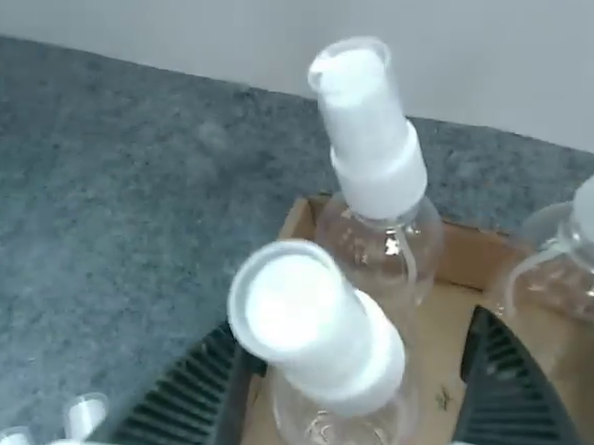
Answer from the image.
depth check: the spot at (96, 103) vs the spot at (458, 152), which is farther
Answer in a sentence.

That would be the spot at (96, 103).

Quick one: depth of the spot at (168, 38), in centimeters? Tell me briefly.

32.5 cm or so.

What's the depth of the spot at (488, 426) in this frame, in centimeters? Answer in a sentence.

I'd estimate 8.1 cm.

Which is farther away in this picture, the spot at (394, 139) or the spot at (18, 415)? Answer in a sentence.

The spot at (18, 415) is more distant.

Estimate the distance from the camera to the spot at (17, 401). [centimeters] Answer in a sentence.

Its depth is about 21.2 cm.

